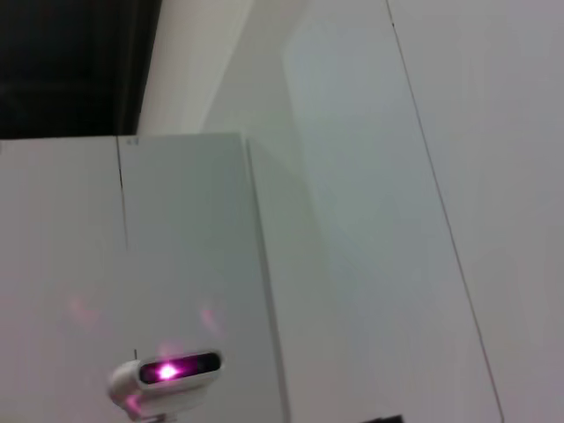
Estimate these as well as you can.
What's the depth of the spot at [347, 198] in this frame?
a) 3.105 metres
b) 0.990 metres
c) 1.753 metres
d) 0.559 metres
b)
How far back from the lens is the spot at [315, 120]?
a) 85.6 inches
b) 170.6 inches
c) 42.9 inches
c)
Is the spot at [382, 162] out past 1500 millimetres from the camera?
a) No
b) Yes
a)
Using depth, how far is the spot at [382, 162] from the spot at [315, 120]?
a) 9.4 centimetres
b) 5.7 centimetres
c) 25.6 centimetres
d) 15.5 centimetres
c)
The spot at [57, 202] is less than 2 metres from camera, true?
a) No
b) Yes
b)
